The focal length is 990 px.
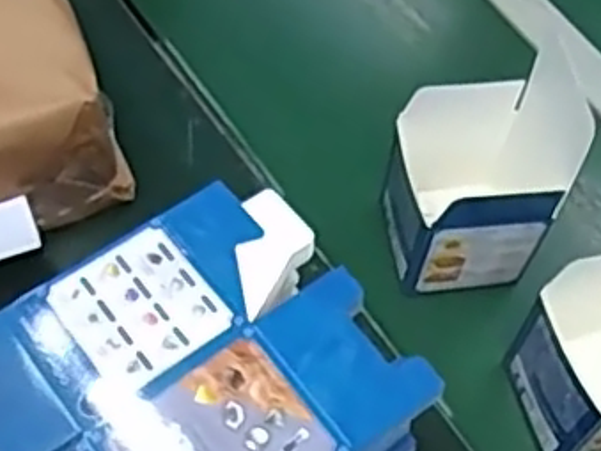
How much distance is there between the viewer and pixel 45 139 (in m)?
0.588

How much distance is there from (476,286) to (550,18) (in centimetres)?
24.0

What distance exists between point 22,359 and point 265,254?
12.4cm

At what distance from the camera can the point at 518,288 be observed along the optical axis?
659 millimetres

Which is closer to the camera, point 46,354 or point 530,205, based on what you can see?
point 46,354

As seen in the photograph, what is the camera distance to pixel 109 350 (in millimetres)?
472

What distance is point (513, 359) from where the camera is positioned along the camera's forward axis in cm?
62.8

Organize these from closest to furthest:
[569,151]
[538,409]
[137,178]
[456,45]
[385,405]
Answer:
[385,405] < [569,151] < [538,409] < [137,178] < [456,45]

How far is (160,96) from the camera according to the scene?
713 mm

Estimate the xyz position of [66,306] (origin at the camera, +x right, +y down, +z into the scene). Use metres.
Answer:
(-0.112, 0.039, 0.482)

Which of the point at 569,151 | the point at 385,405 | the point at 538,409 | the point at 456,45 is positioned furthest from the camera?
the point at 456,45

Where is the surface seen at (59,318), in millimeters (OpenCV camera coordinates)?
(-114, 44, 477)

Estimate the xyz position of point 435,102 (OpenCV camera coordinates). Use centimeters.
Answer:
(8.3, -7.6, 60.8)

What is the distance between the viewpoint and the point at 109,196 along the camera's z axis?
26.22 inches

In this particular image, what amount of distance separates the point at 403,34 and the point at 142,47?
0.652 ft

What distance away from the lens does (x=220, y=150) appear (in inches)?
27.73

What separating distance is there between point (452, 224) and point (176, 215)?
165 millimetres

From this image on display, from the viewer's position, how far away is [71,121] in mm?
587

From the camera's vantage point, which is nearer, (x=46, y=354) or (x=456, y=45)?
(x=46, y=354)

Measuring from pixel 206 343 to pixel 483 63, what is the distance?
0.382 meters

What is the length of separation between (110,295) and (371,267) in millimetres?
230

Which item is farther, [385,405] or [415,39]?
[415,39]

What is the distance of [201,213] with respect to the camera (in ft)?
1.680
